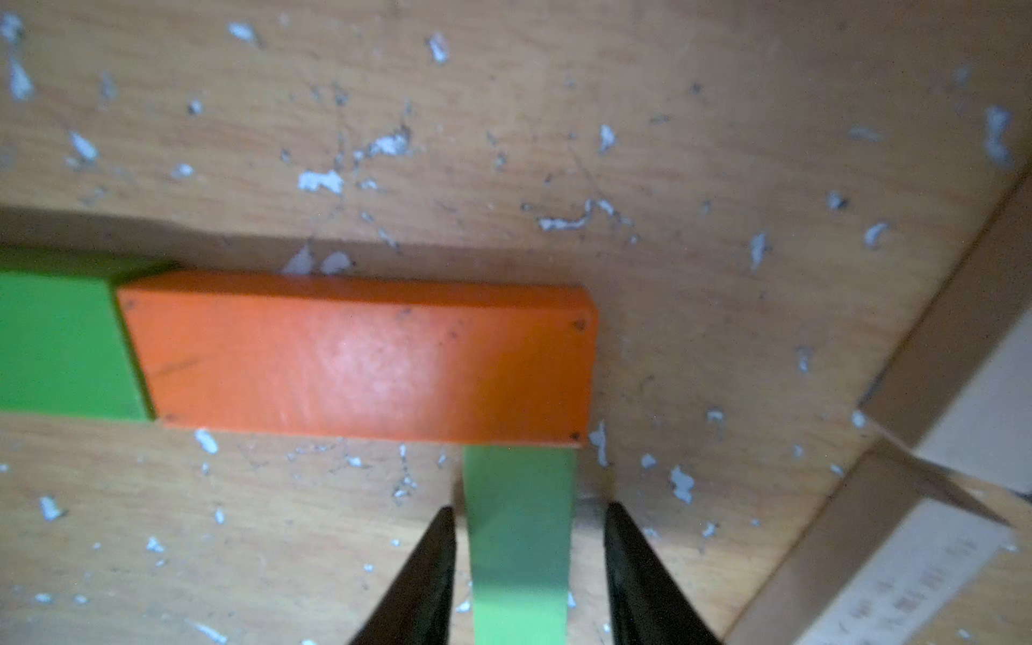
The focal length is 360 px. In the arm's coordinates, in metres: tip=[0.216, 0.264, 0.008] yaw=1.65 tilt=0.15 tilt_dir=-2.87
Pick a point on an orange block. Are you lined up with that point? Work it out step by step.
Orange block: pixel (335, 357)
Going straight down, the gripper lands at: (524, 525)
Error right in the image ≈ -0.036 m
Error up in the image ≈ 0.049 m
Image right, in the arm's axes = (cos(yaw), sin(yaw)) = (cos(1.65), sin(1.65)) = (-0.079, 0.997)
Image up, in the arm's axes = (-sin(yaw), cos(yaw)) = (-0.997, -0.079)
Move = error right · image right + error up · image up = -0.036 · (-0.079, 0.997) + 0.049 · (-0.997, -0.079) = (-0.046, -0.040) m
New position = tip + move = (0.216, 0.264) + (-0.046, -0.040) = (0.170, 0.224) m
Distance to move = √((-0.046)² + (-0.040)²) = 0.061 m
Lined up (within 0.02 m)? 0.061 ≥ 0.02, so no
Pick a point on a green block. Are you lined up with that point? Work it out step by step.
Green block: pixel (517, 480)
Going straight down, the gripper lands at: (524, 525)
Error right in the image ≈ -0.001 m
Error up in the image ≈ 0.020 m
Image right, in the arm's axes = (cos(yaw), sin(yaw)) = (cos(1.65), sin(1.65)) = (-0.079, 0.997)
Image up, in the arm's axes = (-sin(yaw), cos(yaw)) = (-0.997, -0.079)
Move = error right · image right + error up · image up = -0.001 · (-0.079, 0.997) + 0.020 · (-0.997, -0.079) = (-0.020, -0.003) m
New position = tip + move = (0.216, 0.264) + (-0.020, -0.003) = (0.196, 0.261) m
Distance to move = √((-0.020)² + (-0.003)²) = 0.02022 m
Lined up (within 0.02 m)? 0.02022 ≥ 0.02, so no
